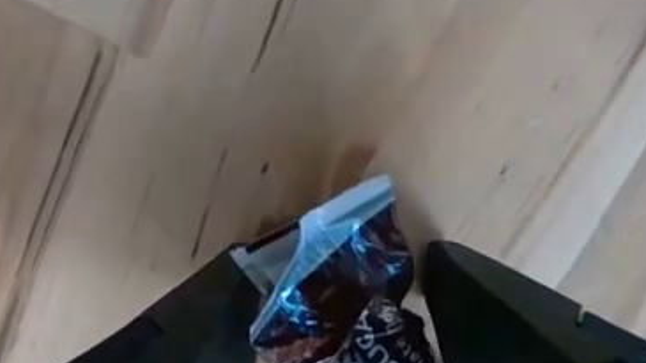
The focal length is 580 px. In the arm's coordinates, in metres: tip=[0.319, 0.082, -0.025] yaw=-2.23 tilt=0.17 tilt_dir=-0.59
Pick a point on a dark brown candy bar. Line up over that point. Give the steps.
Dark brown candy bar: pixel (347, 347)
Where the gripper would land: (353, 263)
Offset right in the picture ≈ -0.003 m
Offset up in the picture ≈ -0.005 m
Picture right, in the arm's axes = (cos(yaw), sin(yaw)) = (cos(-2.23), sin(-2.23)) = (-0.612, -0.790)
Picture up, in the arm's axes = (-sin(yaw), cos(yaw)) = (0.790, -0.612)
Move = offset right × picture right + offset up × picture up = -0.003 × (-0.612, -0.790) + (-0.005) × (0.790, -0.612) = (-0.002, 0.005) m
New position = tip + move = (0.319, 0.082) + (-0.002, 0.005) = (0.317, 0.087) m
Length of the move = √((-0.002)² + 0.005²) = 0.005 m
Lined up before the move (within 0.02 m)? 0.005 < 0.02, so yes
